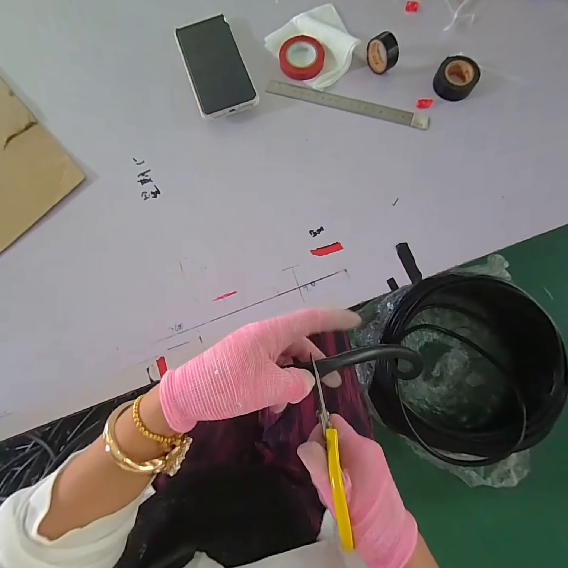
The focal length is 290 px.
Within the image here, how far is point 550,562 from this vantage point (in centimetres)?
133.8

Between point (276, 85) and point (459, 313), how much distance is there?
94.6 cm

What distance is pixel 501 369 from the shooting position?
3.030ft

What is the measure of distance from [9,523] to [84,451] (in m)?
0.05

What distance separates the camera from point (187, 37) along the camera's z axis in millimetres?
403

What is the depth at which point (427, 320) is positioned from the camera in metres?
1.02

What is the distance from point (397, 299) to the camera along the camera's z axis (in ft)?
2.95

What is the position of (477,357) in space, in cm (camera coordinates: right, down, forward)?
(66.6, 25.1, 100.1)

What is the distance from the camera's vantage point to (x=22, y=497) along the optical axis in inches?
8.40

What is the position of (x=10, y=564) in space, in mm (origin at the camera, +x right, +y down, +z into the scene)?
(-173, 177, 184)

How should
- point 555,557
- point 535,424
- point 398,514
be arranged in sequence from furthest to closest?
point 555,557, point 535,424, point 398,514

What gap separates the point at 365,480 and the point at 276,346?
0.14 metres

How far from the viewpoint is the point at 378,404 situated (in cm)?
93.3

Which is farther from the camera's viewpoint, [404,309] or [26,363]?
[404,309]

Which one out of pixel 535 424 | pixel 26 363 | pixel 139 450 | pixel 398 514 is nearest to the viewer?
pixel 139 450

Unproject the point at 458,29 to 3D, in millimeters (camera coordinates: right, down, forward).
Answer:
(242, -355, 405)

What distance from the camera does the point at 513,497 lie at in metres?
1.51

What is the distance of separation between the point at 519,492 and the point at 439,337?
121.0 cm

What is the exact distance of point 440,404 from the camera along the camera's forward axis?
972 mm

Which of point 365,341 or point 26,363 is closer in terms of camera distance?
point 26,363

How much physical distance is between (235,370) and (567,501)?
1.96m

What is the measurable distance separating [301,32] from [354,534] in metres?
0.58

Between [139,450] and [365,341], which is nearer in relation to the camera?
[139,450]
